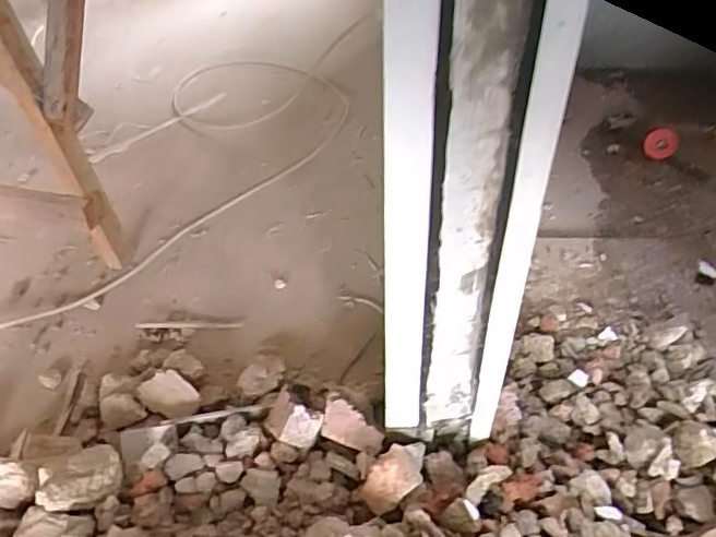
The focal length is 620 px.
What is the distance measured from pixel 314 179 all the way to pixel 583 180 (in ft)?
2.14

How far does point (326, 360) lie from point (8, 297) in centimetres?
67.8

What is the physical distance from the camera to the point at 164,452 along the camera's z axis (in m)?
0.92

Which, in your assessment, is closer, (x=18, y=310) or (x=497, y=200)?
(x=497, y=200)

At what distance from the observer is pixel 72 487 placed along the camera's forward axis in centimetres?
84.5

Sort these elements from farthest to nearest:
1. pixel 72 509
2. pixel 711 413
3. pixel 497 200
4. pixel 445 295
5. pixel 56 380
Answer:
pixel 56 380 > pixel 711 413 > pixel 72 509 > pixel 445 295 > pixel 497 200

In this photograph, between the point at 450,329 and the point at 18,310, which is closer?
the point at 450,329

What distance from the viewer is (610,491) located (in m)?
0.90

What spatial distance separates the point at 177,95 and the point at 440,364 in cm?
136.8

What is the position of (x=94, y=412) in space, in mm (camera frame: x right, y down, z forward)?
(-441, 240, 1033)

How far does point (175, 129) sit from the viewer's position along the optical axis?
169.1 centimetres

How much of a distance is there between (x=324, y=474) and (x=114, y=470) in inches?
11.74

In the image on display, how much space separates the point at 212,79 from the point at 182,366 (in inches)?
41.39

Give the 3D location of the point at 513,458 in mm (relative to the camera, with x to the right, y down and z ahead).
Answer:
(229, 280, 908)

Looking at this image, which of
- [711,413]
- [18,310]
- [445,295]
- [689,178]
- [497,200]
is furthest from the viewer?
[689,178]

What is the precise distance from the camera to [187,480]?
90.0cm

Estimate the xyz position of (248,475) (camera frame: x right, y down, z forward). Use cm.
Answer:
(-16.1, 30.4, 90.8)

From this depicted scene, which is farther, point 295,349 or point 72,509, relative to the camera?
point 295,349

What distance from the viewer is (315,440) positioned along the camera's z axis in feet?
3.04

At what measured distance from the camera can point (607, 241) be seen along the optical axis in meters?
1.34

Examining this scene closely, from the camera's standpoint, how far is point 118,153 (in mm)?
1650

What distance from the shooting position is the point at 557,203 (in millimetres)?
1432

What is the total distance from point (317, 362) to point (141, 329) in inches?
13.42
